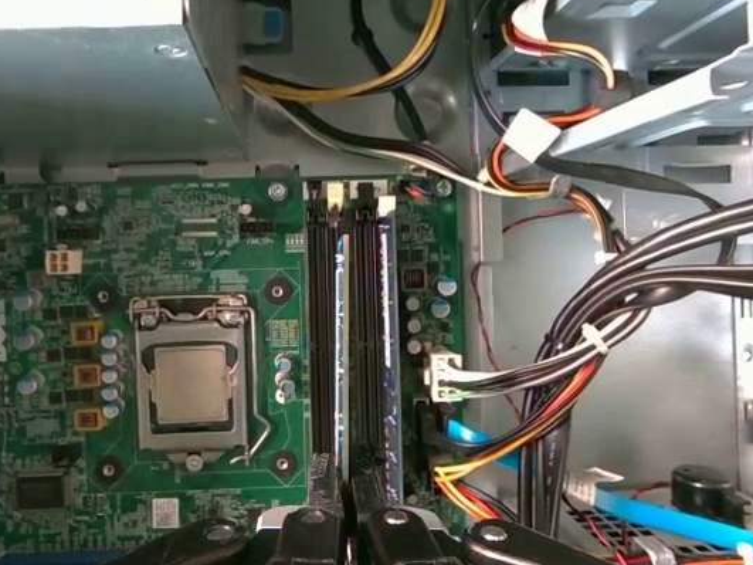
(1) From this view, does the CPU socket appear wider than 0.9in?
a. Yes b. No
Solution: a
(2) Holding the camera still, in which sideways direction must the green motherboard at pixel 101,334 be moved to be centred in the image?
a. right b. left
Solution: a
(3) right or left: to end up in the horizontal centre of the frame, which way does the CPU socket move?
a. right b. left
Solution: a
